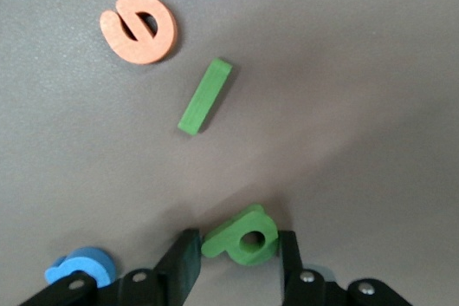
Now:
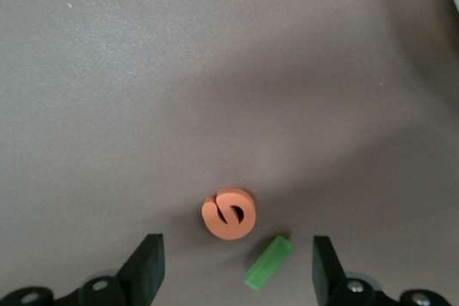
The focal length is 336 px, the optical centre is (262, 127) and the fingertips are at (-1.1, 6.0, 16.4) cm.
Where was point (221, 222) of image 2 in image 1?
[127, 37]
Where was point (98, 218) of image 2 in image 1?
out of view
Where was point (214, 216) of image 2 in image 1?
[117, 29]
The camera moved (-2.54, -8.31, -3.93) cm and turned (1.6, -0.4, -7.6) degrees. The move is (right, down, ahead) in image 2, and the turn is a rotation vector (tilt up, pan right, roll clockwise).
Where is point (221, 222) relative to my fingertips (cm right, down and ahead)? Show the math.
In image 1: (127, 37)
Lens distortion: small
Corrected for the turn = (127, 37) rotated by (-1.6, 0.4, 7.6) degrees = (143, 31)
Parallax in y = 31 - 222 = -191 px
Pixels from centre = 31 - 127 = -96 px
Depth = (focal length * move down - pixels from centre * move ahead) / parallax = (336 * (-8.31) - (-96) * (-3.93)) / (-191) = (-2792.16 - 377.28) / (-191) = -3169.44 / (-191) = 16.6 cm
Right of the camera = (x - centre x) * depth / focal length = (221 - 262) * 16.6 / 336 = -2.0 cm
Down from the camera = (y - centre y) * depth / focal length = (222 - 127) * 16.6 / 336 = 4.7 cm
Offset = (right, down, depth) - fingertips = (-2.0, 4.7, 16.6) - (-1.1, 6.0, 16.4) = (-0.9, -1.3, 0.2) cm
Is that point where the fingertips would close? maybe
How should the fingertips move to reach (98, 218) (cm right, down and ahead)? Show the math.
In image 1: out of view, so can't triangulate
Estimated depth: about 17.4 cm
Right of the camera = (x - centre x) * depth / focal length = (98 - 262) * 17.4 / 336 = -8.5 cm
Down from the camera = (y - centre y) * depth / focal length = (218 - 127) * 17.4 / 336 = 4.7 cm
Offset = (right, down, depth) - fingertips = (-8.5, 4.7, 17.4) - (-1.1, 6.0, 16.4) = (-7.4, -1.3, 1.0) cm
Is that point where the fingertips would close? no
